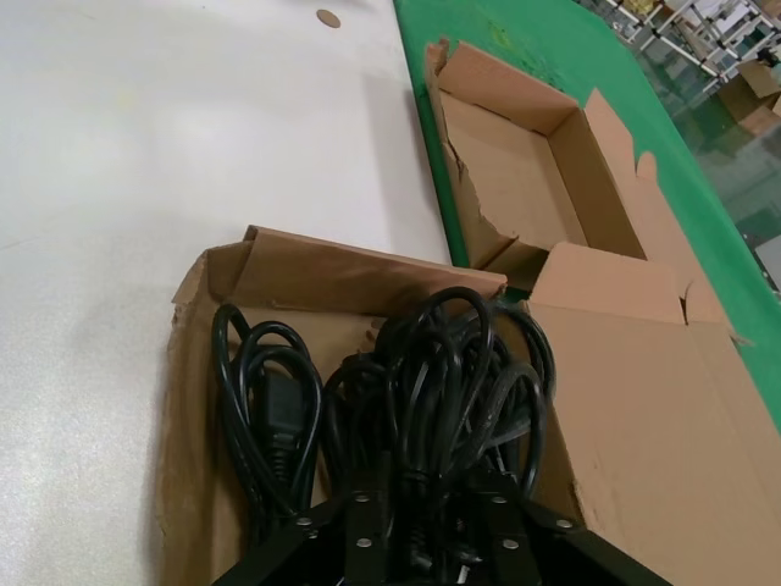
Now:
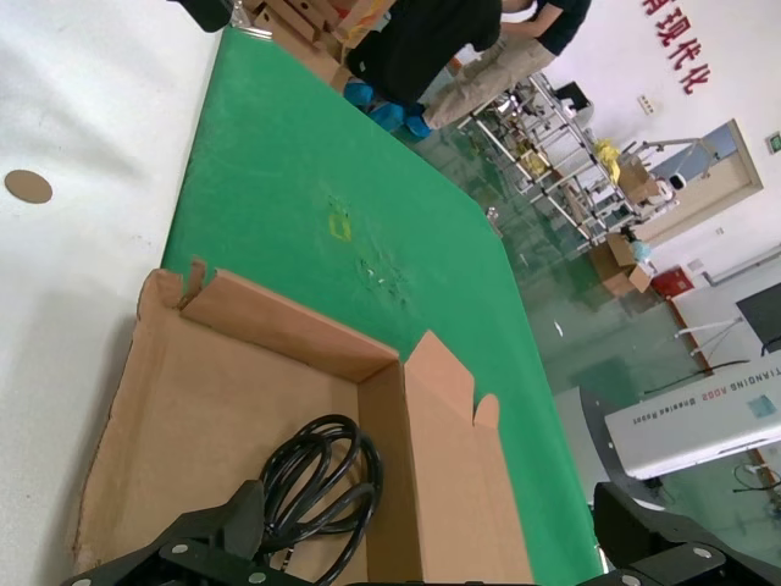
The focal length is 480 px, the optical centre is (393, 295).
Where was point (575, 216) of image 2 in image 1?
[697, 53]
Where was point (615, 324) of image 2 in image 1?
[763, 169]
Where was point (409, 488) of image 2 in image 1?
[608, 180]
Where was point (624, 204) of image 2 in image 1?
[760, 22]
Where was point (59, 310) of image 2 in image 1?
[372, 84]
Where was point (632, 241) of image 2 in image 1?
[774, 64]
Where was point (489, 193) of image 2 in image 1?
hidden
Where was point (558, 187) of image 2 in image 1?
[671, 24]
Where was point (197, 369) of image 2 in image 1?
[453, 117]
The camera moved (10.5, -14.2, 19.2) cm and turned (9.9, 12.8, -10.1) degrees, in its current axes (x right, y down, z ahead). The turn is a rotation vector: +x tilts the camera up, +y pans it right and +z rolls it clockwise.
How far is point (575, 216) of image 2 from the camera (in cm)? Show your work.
Same point in image 1: (697, 53)
Lens distortion: small
Corrected for the turn = (697, 53) rotated by (-9.9, -12.8, 10.1) degrees = (576, 207)
Shift in y = 207 − 216 = -9 px, too small to triangulate
Estimated depth ≈ 514.4 cm
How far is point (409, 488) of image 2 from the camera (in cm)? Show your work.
Same point in image 1: (608, 180)
Lens distortion: small
Corrected for the turn = (608, 180) rotated by (-9.9, -12.8, 10.1) degrees = (495, 297)
Shift in y = 297 − 488 = -191 px
Pixels from centre = 297 − 295 = 2 px
Depth = (focal length × move down − pixels from centre × move ahead) / shift = (480 × (-14.2) − 2 × 19.2) / (-191) = (-6816 − 38.4) / (-191) = -6854.4 / (-191) = 35.9 cm
